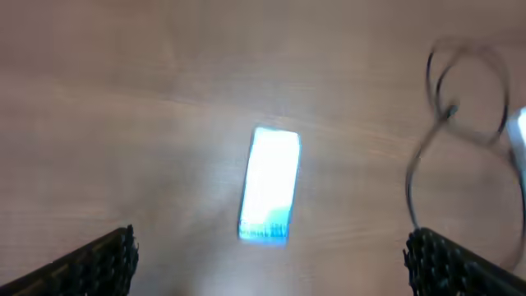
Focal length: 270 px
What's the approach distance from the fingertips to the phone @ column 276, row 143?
11.9 inches
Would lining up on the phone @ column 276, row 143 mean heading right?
yes
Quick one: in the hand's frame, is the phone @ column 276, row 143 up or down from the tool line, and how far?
down by 4.0 inches
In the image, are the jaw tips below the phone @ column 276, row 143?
yes
